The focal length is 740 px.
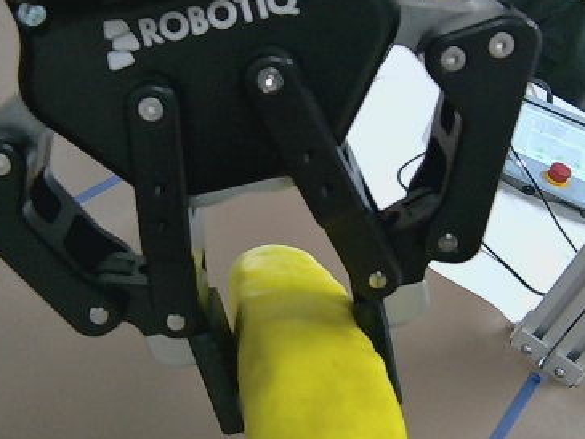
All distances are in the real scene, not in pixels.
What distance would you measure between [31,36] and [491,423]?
0.53 metres

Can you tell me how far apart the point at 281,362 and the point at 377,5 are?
82 millimetres

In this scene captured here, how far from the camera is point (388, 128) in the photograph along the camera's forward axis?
107.0 centimetres

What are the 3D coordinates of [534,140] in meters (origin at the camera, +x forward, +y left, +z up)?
(1.097, -0.358, 0.117)

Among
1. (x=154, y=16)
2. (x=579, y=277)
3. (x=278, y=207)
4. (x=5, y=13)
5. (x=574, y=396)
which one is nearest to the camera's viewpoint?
(x=154, y=16)

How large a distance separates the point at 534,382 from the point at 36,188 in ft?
1.83

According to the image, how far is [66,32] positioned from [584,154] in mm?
1074

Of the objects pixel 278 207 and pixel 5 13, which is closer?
pixel 278 207

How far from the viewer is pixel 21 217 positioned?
6.43 inches

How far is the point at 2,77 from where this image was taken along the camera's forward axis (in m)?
0.74

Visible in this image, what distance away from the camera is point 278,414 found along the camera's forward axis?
15.9 centimetres

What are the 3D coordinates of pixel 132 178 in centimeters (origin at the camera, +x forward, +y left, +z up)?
(15.9, 3.5, 0.9)

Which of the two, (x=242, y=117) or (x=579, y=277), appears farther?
(x=579, y=277)

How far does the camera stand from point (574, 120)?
1173 mm

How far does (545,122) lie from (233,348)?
104.7 centimetres

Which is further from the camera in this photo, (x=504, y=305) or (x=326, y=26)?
(x=504, y=305)

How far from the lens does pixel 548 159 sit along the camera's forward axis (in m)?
1.07

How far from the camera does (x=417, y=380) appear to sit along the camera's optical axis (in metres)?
0.60

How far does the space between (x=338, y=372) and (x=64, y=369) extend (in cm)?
40.5

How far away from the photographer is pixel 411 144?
1.06m

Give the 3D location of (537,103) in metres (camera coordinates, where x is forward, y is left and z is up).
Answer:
(1.187, -0.392, 0.186)

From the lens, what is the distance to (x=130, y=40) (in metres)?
0.14

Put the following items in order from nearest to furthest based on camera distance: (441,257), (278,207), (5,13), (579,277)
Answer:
(441,257)
(579,277)
(278,207)
(5,13)
